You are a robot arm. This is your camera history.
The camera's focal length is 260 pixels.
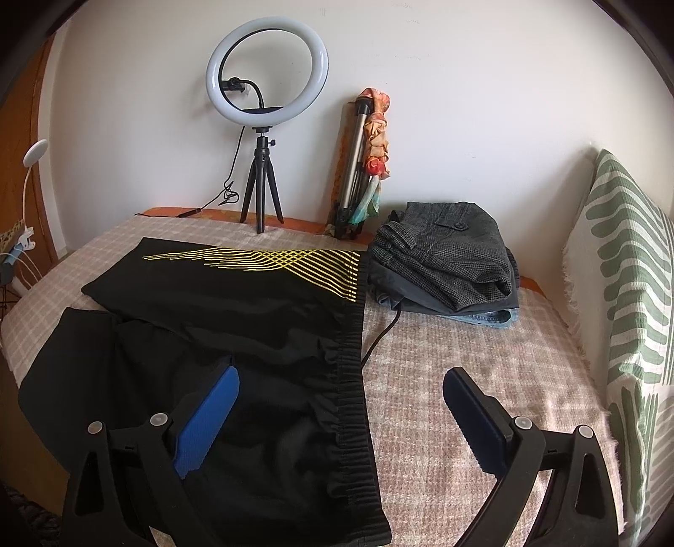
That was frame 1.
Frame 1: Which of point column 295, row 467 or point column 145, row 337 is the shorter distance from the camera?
point column 295, row 467
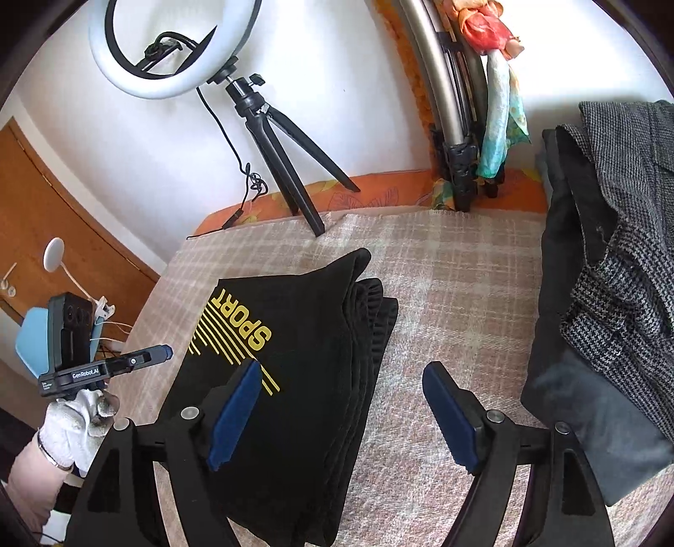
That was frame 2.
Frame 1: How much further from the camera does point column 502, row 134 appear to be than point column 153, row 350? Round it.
~17 centimetres
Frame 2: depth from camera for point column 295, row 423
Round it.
~17 centimetres
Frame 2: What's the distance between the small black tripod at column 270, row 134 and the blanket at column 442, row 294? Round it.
~23 centimetres
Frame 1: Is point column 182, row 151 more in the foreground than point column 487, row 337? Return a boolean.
false
